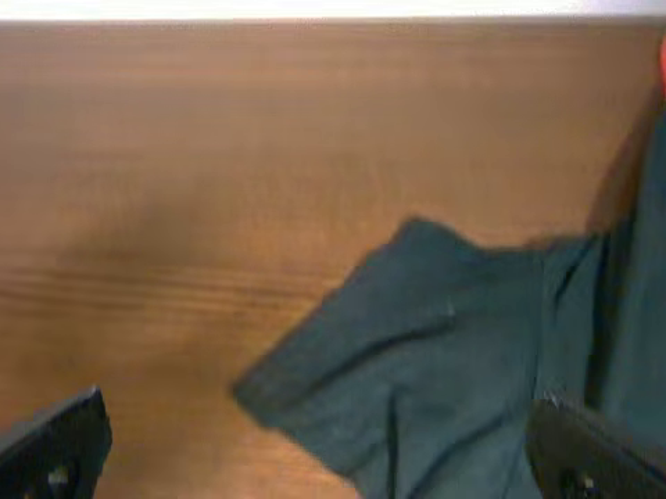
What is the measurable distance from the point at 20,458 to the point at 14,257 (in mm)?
348

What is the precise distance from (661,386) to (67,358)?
1.246 feet

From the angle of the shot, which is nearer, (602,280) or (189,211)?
(602,280)

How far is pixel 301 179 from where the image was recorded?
1.291 feet

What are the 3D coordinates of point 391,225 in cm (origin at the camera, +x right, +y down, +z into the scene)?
(4.7, -1.9, 36.2)

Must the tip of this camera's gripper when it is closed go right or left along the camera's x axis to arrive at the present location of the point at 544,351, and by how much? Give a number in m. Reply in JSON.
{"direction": "right", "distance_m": 0.141}

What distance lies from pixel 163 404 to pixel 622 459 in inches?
10.40

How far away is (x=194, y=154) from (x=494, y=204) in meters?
0.27

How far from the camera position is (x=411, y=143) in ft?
1.38

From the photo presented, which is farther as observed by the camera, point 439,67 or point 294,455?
point 439,67

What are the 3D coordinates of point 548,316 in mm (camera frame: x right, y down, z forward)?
(146, 46, 310)

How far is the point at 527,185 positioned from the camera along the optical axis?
0.39 meters

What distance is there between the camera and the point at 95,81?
1.613 feet

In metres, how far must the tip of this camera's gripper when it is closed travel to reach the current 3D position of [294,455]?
0.18

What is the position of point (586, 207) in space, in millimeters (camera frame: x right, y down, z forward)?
(205, -34, 370)

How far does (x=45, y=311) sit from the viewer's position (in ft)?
1.04

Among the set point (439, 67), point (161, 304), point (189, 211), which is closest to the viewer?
point (161, 304)

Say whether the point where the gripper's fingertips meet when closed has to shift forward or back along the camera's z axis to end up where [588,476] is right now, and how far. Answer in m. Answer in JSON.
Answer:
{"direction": "back", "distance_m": 0.018}

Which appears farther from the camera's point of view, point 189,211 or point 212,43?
point 212,43

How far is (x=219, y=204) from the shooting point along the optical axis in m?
0.38

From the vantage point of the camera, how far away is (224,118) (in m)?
0.45

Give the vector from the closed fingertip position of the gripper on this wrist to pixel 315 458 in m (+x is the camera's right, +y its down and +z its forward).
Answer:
(-0.007, 0.085, 0.163)

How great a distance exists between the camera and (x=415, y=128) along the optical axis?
0.43m

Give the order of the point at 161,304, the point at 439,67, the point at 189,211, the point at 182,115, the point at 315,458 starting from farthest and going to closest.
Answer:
the point at 439,67 → the point at 182,115 → the point at 189,211 → the point at 161,304 → the point at 315,458

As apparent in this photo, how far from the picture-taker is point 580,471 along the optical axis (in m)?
0.08

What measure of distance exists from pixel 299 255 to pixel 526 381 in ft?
0.58

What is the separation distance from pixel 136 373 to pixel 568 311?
0.29 m
